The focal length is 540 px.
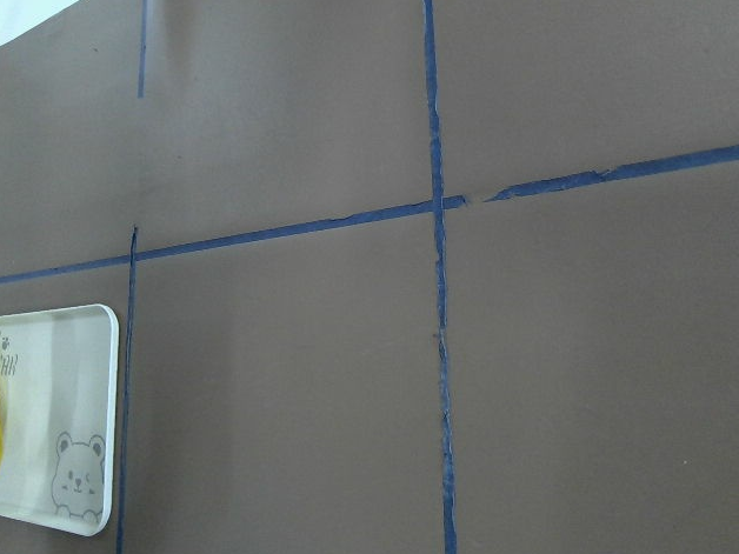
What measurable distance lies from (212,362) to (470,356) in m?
0.284

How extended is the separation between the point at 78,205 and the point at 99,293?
5.42 inches

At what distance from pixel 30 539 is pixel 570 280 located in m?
0.737

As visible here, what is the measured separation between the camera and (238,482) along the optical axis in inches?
21.00

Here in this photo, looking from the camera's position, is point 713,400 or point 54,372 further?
point 54,372

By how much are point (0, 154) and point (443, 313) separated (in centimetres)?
80.3

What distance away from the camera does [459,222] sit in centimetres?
44.6

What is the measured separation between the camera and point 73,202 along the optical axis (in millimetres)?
741

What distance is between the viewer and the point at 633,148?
38.4 cm

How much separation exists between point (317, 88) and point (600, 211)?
0.300 m

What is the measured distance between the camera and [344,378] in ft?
1.592

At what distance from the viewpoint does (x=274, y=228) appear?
0.548 m

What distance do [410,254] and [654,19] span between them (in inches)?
9.84

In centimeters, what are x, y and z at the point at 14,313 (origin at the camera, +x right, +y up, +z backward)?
(-51.1, -5.3, -78.5)

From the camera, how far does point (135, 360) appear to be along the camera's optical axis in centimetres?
63.5

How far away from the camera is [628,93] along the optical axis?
0.390 m

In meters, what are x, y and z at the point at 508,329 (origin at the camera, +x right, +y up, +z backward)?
(0.106, -0.040, -0.414)

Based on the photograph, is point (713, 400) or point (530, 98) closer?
point (713, 400)

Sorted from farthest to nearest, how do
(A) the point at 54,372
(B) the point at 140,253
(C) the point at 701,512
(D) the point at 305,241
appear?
(A) the point at 54,372 → (B) the point at 140,253 → (D) the point at 305,241 → (C) the point at 701,512

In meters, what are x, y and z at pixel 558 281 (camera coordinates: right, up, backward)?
(0.139, -0.003, -0.400)

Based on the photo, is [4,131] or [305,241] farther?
[4,131]

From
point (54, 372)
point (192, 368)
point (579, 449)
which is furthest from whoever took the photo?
point (54, 372)

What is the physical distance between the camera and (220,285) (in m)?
0.578
